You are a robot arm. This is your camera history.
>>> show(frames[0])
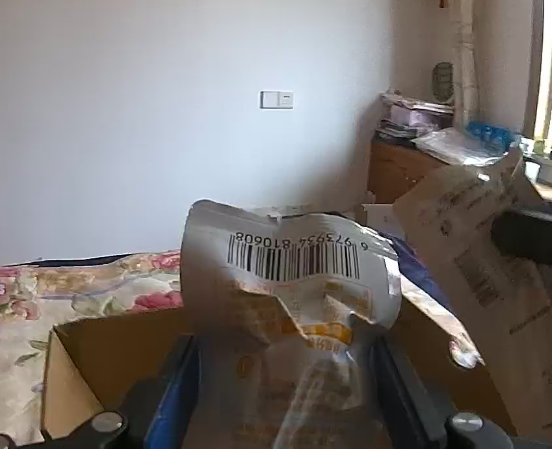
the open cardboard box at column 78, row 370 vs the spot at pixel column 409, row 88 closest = The open cardboard box at column 78, row 370
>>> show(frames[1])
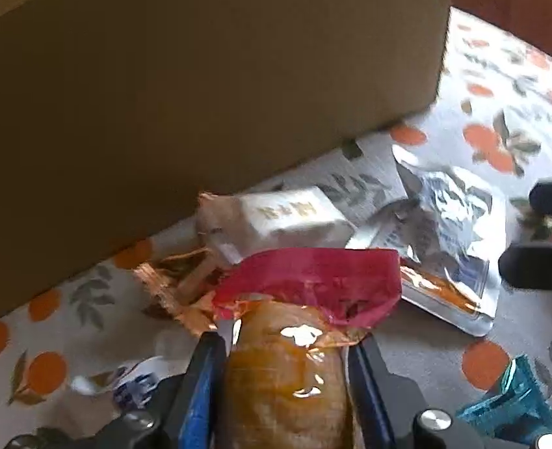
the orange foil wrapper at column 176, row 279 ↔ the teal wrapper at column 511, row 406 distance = 0.4 feet
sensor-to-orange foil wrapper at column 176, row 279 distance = 0.5 feet
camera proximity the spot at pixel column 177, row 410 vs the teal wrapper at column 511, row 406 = The spot at pixel column 177, row 410
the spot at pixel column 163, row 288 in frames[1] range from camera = 0.5 feet
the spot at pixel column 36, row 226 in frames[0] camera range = 5.6 feet
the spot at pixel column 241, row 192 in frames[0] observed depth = 6.7 feet
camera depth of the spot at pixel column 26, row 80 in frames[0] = 4.7 feet
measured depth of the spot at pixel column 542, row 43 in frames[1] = 3.4 feet
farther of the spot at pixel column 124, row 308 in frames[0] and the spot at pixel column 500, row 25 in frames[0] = The spot at pixel column 500, row 25 in frames[0]
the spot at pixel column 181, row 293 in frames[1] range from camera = 0.5 feet
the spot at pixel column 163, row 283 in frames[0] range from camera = 3.4 feet
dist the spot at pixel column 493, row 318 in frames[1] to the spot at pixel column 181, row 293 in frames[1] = 0.4 feet
